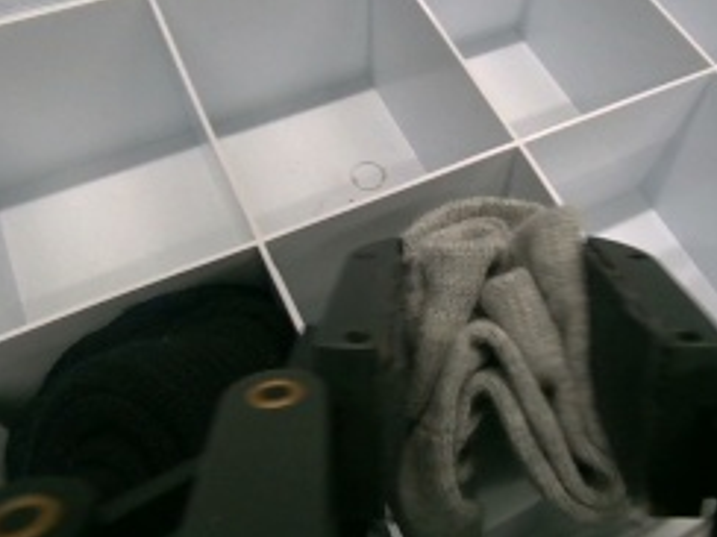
Seen from the camera, of the rolled grey sock at pixel x=498, y=356 and pixel x=230, y=233 the further one is pixel x=230, y=233.
The black sock at pixel x=136, y=380 has a depth from the camera of 10cm.
Looking at pixel x=286, y=385 and pixel x=166, y=268, the one further back is pixel x=166, y=268.
From the viewpoint of this photo, pixel x=298, y=89 is 21cm away.
The camera is separated from pixel x=1, y=206 by 20cm.
